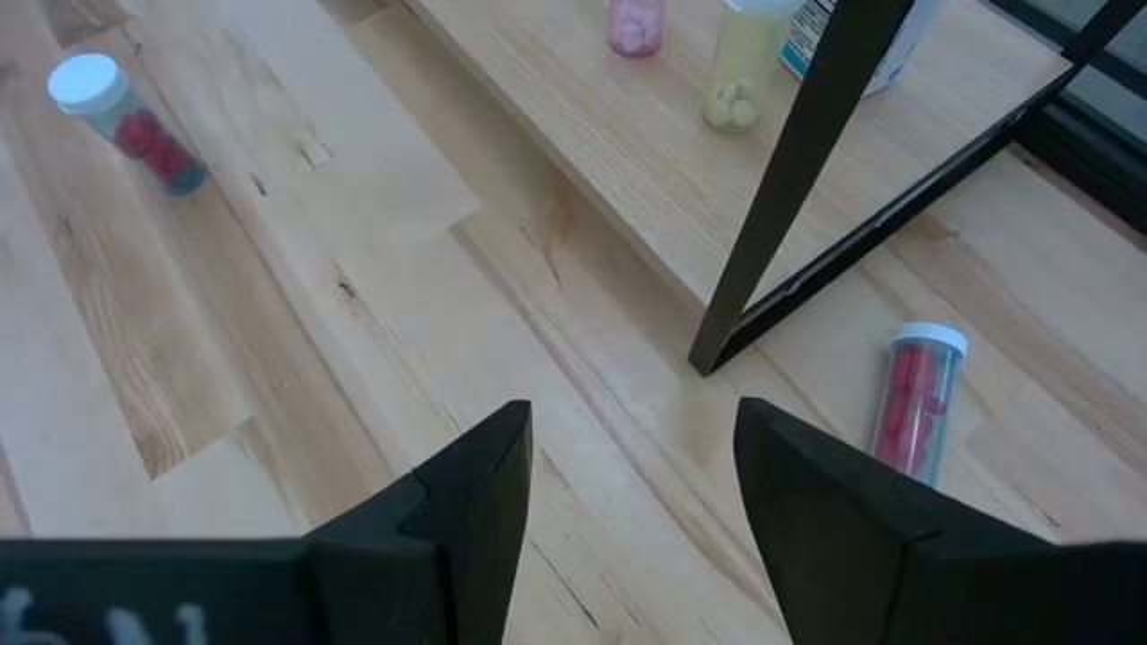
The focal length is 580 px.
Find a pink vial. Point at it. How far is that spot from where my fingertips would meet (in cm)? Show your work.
Where the fingertips would meet: at (637, 424), depth ~ 10.9 cm
Pink vial: at (628, 36), depth ~ 24.3 cm
Ahead = object depth - fingertip depth = 24.3 - 10.9 = 13.4 cm
Right of the fingertips ~ 0.9 cm
Down from the fingertips ~ -14.0 cm
Distance = sqrt(ahead**2 + right**2 + down**2) = sqrt(13.4**2 + 0.9**2 + (-14.0)**2) = 19.4 cm
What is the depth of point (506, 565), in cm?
8.5
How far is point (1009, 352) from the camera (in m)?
0.239
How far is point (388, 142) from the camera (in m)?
0.291
